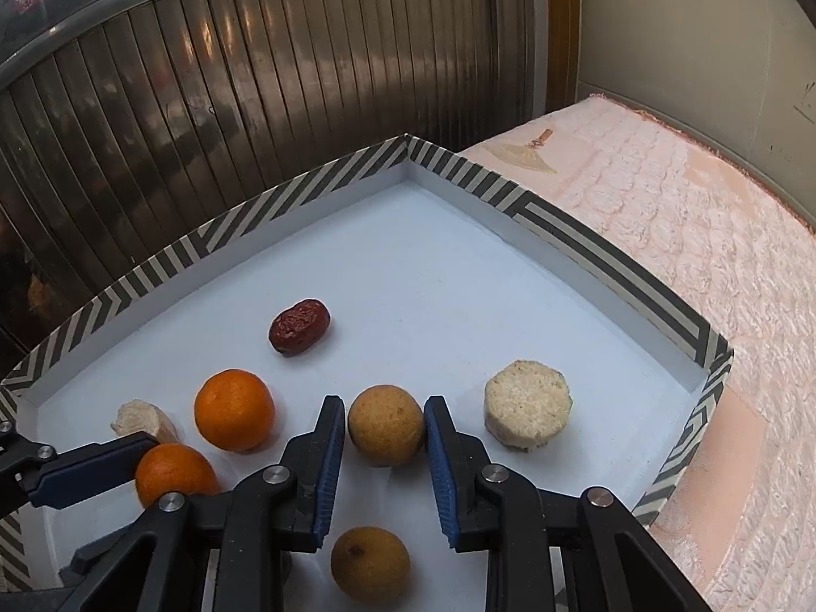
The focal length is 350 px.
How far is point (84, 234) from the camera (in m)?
0.211
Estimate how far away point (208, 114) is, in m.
0.237
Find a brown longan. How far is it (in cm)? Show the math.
Location: (385, 425)
Endpoints: (385, 384), (385, 466)
Span in the image = 466 - 384 = 82 px
True span ≈ 2.7 cm
Depth = focal length · true span / span in the image = 350 · 2.7 / 82 = 11.5 cm
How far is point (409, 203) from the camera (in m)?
0.213
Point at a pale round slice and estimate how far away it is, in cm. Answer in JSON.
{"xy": [527, 405], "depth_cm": 10.5}
